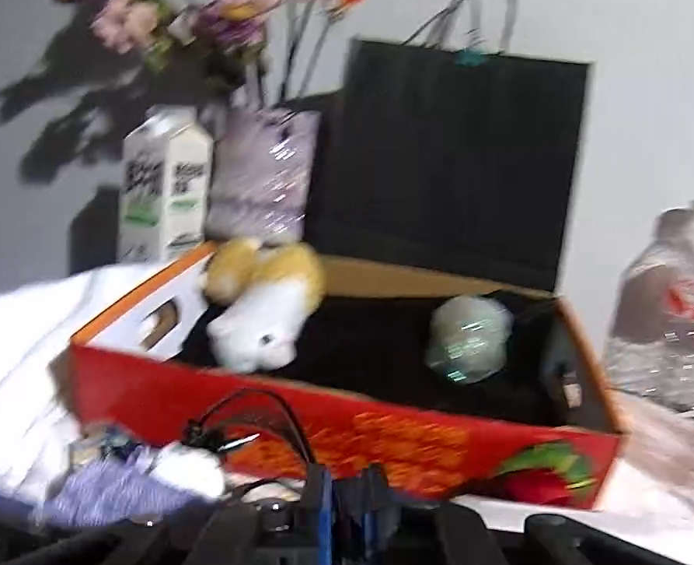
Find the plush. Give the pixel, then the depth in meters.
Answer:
(266, 301), 0.427 meters

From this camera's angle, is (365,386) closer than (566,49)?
Yes

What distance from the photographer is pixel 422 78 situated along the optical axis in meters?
0.55

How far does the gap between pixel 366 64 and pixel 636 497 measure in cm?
46.2

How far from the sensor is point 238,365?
40.6 cm

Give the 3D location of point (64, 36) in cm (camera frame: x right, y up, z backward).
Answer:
(-47.4, 42.7, -83.8)

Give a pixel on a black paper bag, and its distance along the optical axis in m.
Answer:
(453, 161), 0.540 m

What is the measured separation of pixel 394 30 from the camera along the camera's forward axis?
24.99 inches

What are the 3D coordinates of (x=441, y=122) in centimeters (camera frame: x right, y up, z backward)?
(9.1, 15.6, -54.4)

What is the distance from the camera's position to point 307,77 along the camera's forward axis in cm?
68.1

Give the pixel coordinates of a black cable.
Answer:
(289, 415)

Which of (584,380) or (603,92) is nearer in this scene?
(584,380)

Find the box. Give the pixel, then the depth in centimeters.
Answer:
(344,426), 29.8 centimeters

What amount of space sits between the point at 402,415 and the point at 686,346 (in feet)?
1.40

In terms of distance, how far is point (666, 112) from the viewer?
0.54 metres

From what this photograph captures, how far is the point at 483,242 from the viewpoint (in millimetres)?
531

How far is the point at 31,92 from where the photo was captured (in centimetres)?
88.2

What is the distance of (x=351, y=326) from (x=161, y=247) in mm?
257

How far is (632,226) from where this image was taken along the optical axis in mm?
574

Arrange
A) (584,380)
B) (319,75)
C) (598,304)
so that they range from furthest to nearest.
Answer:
(319,75)
(598,304)
(584,380)

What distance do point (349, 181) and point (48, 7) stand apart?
71.0 cm
